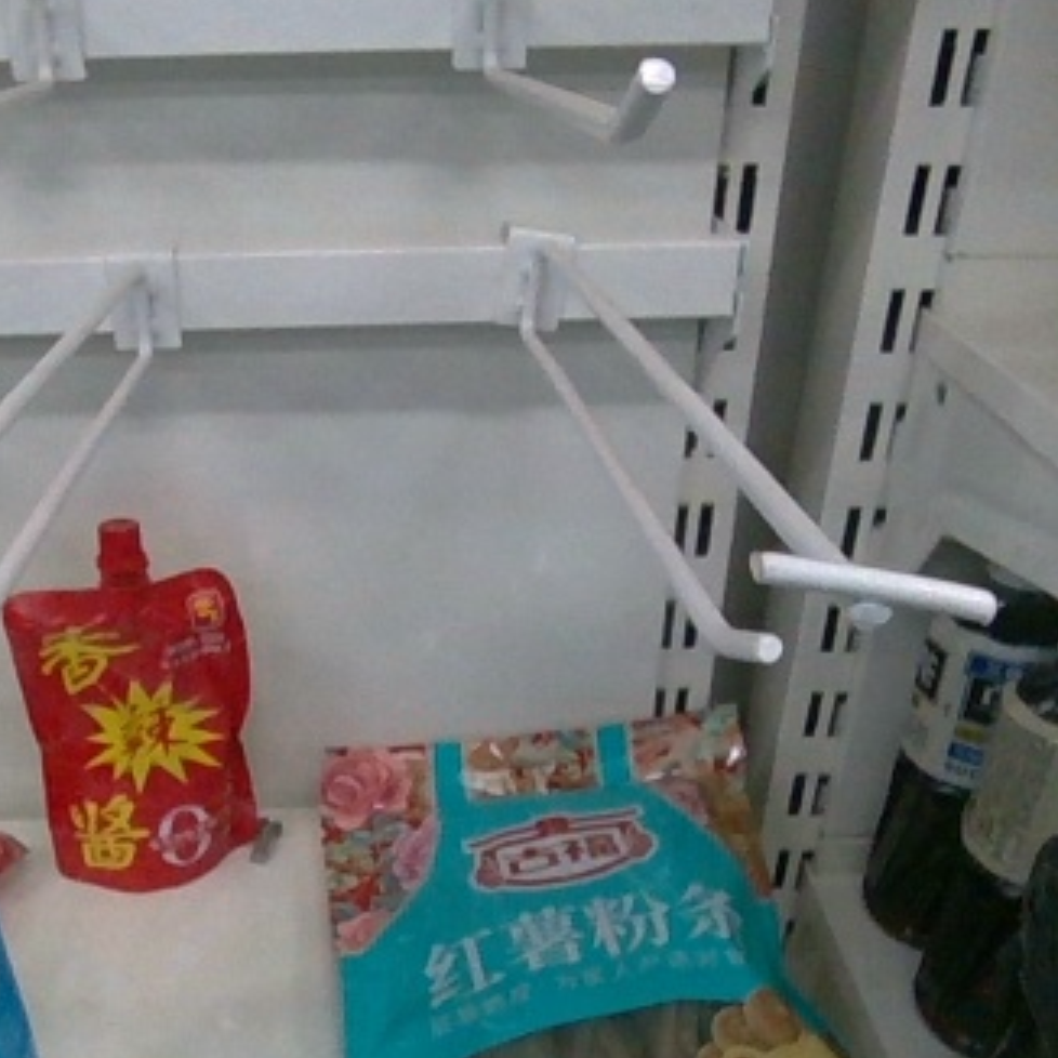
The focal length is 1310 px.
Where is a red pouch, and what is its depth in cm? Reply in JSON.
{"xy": [128, 663], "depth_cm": 54.6}
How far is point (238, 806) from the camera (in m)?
0.599
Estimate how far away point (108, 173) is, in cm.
48.2
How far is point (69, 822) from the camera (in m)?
0.578
